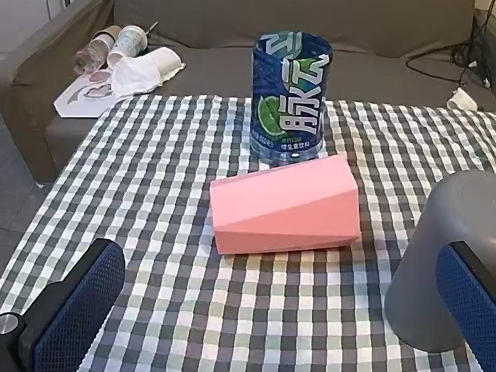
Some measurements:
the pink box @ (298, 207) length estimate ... 9.5 cm
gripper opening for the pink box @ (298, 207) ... 5.7 cm
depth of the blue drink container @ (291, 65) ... 29.1 cm
